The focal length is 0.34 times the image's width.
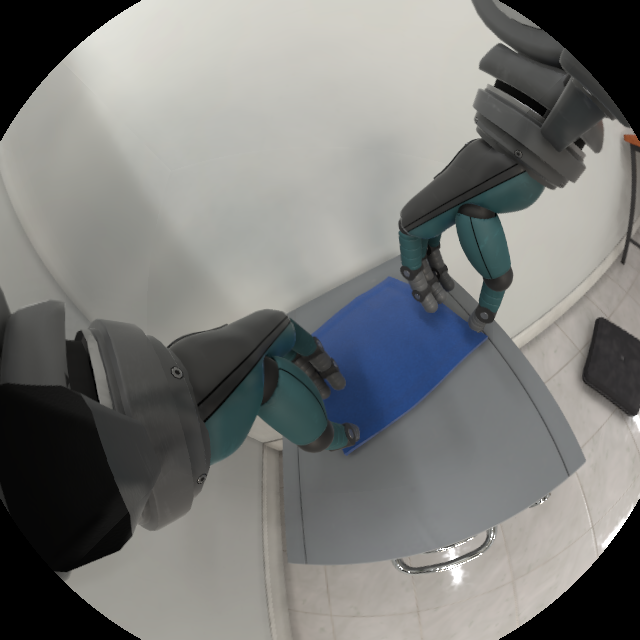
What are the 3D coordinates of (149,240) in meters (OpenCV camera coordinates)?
(-0.318, -0.148, 0.307)

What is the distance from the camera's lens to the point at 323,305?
38.1 centimetres

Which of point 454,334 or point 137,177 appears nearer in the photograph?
point 454,334

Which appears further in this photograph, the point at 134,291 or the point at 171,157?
the point at 134,291

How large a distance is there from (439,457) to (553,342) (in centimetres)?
92.8

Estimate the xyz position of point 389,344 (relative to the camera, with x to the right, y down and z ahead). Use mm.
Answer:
(81, 29, 248)

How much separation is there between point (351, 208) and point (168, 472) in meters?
0.372

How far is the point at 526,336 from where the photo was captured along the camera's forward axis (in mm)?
584

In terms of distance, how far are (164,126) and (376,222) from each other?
402 mm

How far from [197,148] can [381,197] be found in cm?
30.8

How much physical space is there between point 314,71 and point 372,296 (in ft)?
1.219

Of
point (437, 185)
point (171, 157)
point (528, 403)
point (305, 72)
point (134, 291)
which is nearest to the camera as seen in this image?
point (437, 185)

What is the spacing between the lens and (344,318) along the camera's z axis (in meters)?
0.323

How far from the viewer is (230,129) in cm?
22.2

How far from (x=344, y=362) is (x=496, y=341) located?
0.179 metres

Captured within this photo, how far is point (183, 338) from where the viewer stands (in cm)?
7.2

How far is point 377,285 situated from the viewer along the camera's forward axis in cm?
33.3

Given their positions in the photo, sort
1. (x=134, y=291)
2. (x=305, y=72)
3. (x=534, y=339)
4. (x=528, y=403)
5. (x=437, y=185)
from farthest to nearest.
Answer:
(x=534, y=339), (x=134, y=291), (x=305, y=72), (x=528, y=403), (x=437, y=185)

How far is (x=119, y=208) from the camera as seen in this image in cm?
25.3

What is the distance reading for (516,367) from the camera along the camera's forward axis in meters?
0.147

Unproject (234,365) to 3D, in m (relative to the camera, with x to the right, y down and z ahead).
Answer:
(-0.028, 0.015, 0.069)

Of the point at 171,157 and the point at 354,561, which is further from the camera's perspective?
the point at 171,157

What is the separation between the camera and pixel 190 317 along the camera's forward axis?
42.3cm
